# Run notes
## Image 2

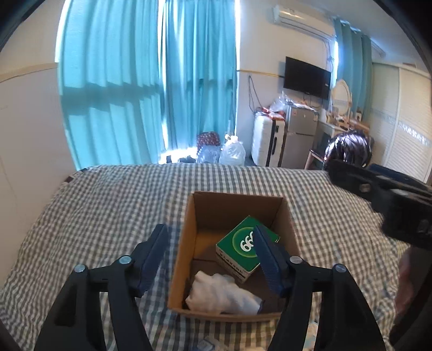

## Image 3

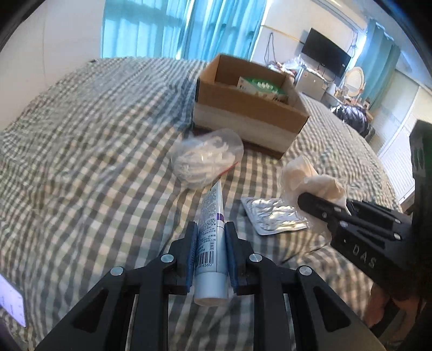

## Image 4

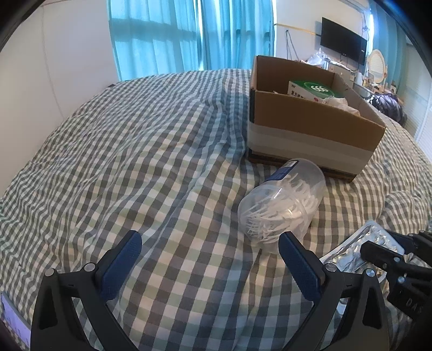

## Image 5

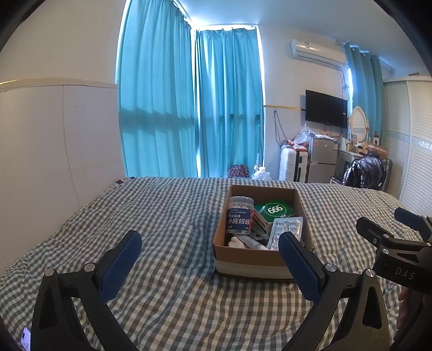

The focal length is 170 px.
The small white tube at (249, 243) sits 32.4 centimetres from the camera.
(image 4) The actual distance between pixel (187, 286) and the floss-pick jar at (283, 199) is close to 10.0 centimetres.
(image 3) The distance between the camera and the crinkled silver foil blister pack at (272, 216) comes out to 19.4 centimetres.
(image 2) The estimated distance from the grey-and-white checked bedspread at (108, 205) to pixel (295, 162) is 198.2 centimetres.
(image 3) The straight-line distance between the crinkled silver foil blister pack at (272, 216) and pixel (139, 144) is 20.2 centimetres.
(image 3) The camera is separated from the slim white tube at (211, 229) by 10.8 centimetres.
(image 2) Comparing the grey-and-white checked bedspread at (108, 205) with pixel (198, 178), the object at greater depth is pixel (198, 178).
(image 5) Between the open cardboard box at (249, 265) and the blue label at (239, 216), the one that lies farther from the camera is the blue label.
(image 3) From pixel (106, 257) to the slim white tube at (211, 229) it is 10.6 centimetres.
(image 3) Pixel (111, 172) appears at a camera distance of 17.8 centimetres.
